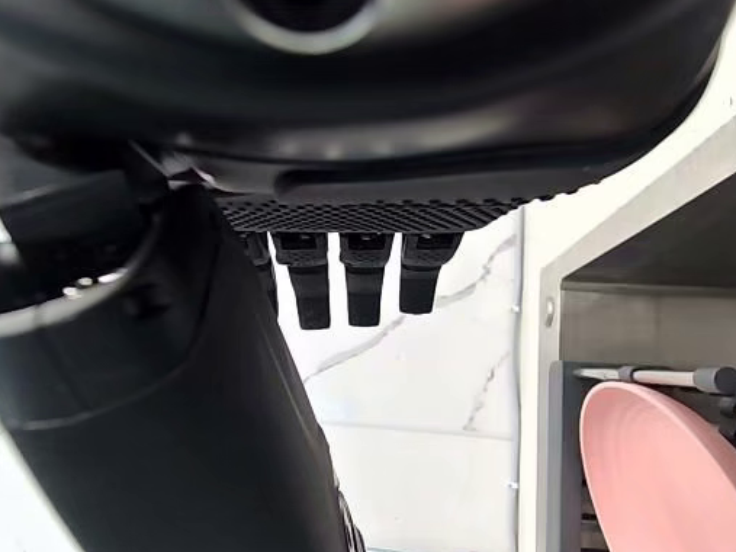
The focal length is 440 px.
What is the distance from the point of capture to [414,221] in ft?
0.296

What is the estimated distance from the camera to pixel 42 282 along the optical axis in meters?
0.054

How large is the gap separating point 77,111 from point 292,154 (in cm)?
2.5

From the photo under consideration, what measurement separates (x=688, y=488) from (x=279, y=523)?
26.6 centimetres

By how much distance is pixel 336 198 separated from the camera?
7.2cm

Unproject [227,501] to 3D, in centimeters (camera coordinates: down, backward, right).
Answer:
(3.2, -6.1, -2.0)

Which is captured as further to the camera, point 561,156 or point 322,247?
point 322,247

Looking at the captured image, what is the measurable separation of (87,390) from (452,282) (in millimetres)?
578

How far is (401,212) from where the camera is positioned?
0.085 meters

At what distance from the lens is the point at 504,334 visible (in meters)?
0.586

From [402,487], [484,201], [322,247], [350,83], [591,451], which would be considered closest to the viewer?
[350,83]

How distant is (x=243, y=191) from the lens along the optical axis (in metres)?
0.066

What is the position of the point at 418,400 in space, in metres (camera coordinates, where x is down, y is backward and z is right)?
(0.170, -0.597, 0.069)

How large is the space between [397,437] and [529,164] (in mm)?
586

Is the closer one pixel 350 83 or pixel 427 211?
pixel 350 83

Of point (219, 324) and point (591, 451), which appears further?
point (591, 451)

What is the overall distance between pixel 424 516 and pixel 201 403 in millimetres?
612

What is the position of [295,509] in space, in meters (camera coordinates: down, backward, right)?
(0.038, -0.069, -0.012)

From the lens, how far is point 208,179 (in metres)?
0.061

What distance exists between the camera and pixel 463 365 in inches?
23.30

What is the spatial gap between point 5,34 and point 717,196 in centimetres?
21.0

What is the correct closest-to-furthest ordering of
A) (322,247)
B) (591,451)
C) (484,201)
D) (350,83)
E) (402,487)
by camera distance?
1. (350,83)
2. (484,201)
3. (322,247)
4. (591,451)
5. (402,487)

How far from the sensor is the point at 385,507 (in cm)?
59.0
